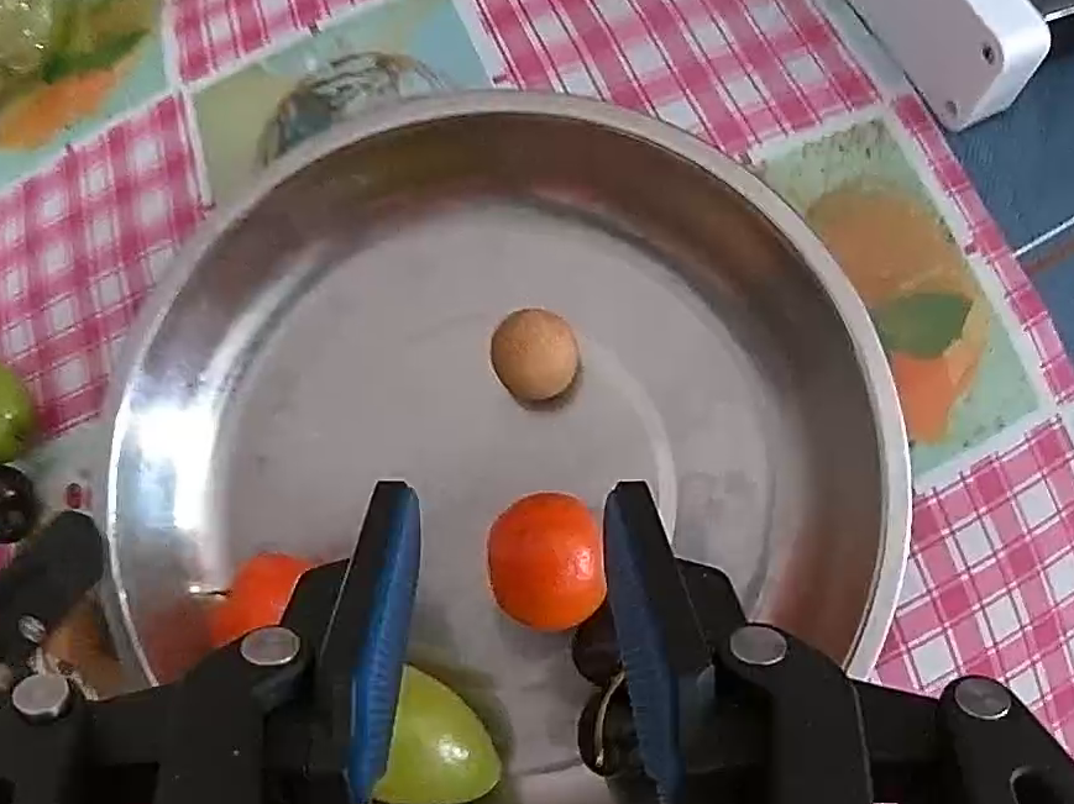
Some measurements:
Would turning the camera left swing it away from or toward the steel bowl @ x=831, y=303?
Away from
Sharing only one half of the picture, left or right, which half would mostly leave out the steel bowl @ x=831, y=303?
Left
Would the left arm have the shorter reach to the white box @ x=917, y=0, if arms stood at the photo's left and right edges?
No
